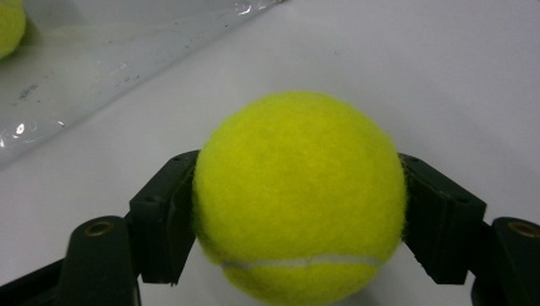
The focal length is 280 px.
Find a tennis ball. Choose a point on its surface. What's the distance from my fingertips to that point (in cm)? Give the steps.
Where the fingertips would meet: pixel (291, 168), depth ≈ 11.2 cm
Tennis ball: pixel (298, 180), depth ≈ 6.8 cm
Forward = object depth - fingertip depth = 6.8 - 11.2 = -4.4 cm
Right of the fingertips ≈ -0.2 cm
Down from the fingertips ≈ 0.0 cm
Total distance = √(forward² + right² + down²) = √((-4.4)² + (-0.2)² + 0.0²) = 4.4 cm
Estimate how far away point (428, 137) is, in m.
0.137
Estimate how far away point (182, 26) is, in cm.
16.7
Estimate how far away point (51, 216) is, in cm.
13.5
